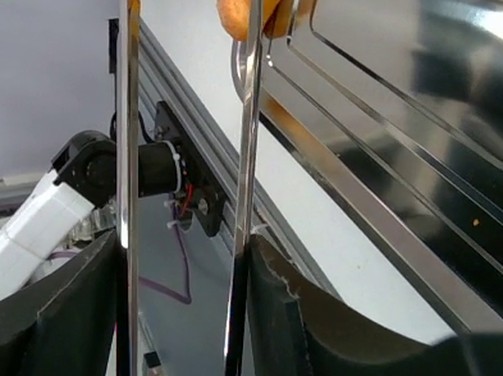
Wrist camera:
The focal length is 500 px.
fingers to the shiny tray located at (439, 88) forward along the approach axis (millimetres): 121
the shiny tray horizontal side vs hand: right
